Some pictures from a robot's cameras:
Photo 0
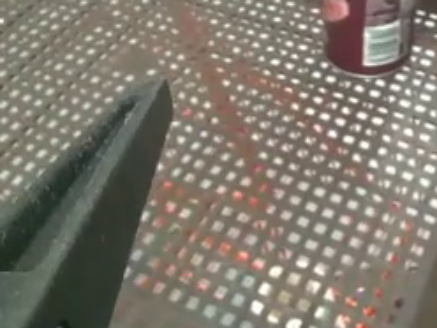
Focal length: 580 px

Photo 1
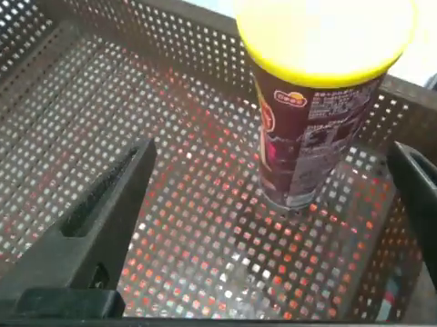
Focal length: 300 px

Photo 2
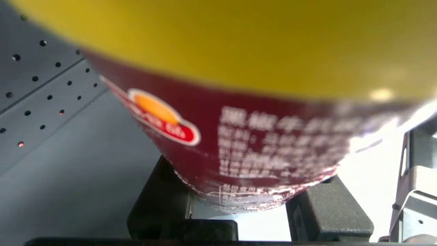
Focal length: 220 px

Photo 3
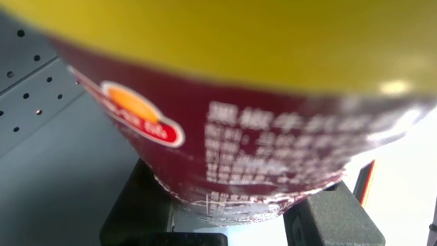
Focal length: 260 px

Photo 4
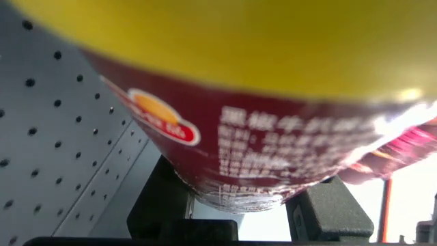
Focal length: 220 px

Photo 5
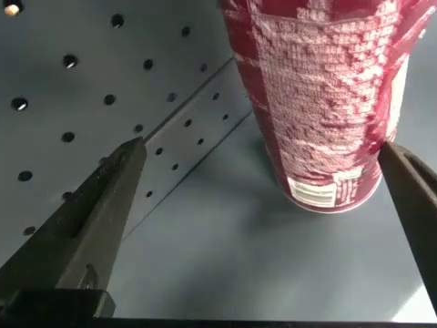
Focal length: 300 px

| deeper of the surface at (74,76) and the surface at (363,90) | the surface at (74,76) |
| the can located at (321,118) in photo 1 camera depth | 13.0 cm |
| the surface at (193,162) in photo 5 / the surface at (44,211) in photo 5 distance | 9.3 cm |
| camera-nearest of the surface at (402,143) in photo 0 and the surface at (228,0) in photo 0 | the surface at (402,143) in photo 0 |
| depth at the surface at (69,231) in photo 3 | 20.2 cm |
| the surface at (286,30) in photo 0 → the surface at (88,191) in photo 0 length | 36.1 cm |
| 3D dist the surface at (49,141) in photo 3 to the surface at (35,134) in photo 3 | 1.8 cm |
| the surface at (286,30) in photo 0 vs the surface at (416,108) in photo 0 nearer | the surface at (416,108) in photo 0 |
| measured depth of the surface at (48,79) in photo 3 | 23.7 cm |
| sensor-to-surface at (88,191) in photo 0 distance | 10.0 cm |
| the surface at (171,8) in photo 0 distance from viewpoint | 47.2 cm |
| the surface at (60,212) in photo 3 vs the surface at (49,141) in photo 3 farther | the surface at (49,141) in photo 3 |
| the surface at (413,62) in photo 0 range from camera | 39.6 cm |
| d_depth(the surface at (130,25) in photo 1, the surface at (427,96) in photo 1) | 13.1 cm |
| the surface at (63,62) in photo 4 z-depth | 15.9 cm |
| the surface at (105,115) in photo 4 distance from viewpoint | 21.0 cm |
